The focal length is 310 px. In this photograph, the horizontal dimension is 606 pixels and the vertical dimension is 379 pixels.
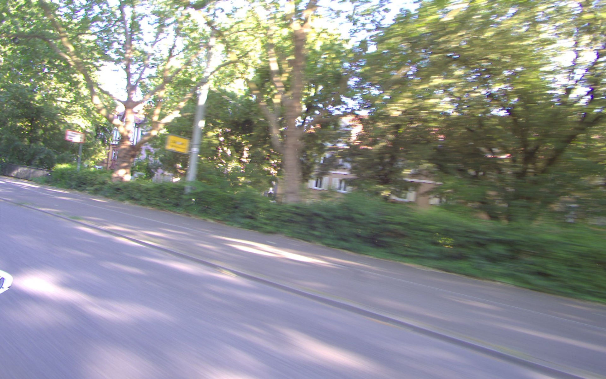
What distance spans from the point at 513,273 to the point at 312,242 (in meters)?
5.30

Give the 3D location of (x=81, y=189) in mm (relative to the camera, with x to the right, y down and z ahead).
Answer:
(-13166, -465, 18408)

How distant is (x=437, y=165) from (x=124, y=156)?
17.7 meters

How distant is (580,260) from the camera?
6647 mm

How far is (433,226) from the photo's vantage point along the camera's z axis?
8.17 meters

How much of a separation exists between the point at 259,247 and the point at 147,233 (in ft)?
10.1

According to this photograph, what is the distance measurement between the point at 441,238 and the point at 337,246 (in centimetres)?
289

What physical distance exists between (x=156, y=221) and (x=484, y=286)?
1009 centimetres

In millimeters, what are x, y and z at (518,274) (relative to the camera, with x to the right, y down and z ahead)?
(5063, 1736, 7354)

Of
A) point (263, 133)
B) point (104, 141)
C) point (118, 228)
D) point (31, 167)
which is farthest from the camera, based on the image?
point (104, 141)

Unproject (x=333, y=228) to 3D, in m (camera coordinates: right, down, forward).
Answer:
(0.93, 0.92, 9.83)

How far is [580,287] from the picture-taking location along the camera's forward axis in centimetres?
654

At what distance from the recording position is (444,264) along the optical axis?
8.17 metres

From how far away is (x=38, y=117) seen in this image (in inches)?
1004

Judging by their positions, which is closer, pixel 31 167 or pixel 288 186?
pixel 288 186

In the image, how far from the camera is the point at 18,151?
24.4 metres

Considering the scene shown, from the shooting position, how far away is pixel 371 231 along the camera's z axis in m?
8.94

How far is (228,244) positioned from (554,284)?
761 centimetres

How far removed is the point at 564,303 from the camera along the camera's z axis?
6285mm

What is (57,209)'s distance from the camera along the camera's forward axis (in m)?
11.0

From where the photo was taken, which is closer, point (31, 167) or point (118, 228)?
point (118, 228)

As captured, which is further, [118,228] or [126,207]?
[126,207]

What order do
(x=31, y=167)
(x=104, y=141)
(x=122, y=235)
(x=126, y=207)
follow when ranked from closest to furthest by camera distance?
(x=122, y=235) < (x=126, y=207) < (x=31, y=167) < (x=104, y=141)
